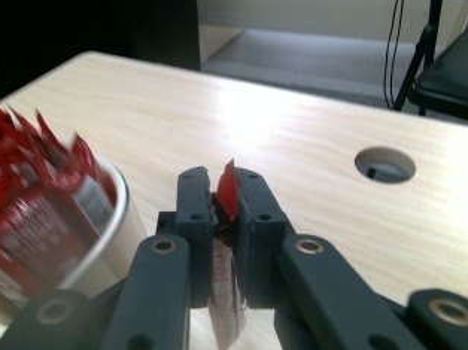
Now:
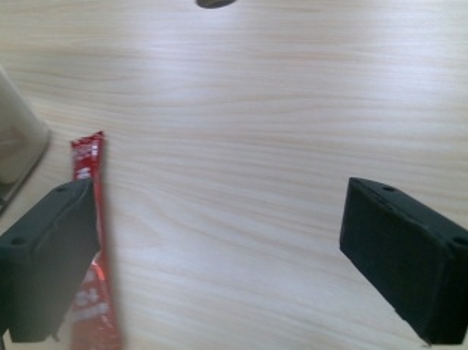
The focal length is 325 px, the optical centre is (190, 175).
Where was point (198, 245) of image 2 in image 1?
out of view
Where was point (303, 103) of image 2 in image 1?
out of view
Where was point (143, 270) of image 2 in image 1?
out of view
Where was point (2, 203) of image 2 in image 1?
out of view
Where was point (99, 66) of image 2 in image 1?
hidden
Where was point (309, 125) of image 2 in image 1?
out of view
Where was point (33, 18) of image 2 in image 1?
[162, 128]
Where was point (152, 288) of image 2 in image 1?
out of view
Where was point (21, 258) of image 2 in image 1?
on the gripper
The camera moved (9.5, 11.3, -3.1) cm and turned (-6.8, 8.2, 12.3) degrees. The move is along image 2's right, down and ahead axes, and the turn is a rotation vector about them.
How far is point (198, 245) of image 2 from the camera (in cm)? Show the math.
In image 1: out of view, so can't triangulate
Estimated depth ≈ 18.2 cm
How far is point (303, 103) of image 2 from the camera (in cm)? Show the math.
In image 1: out of view, so can't triangulate
Estimated depth ≈ 22.8 cm
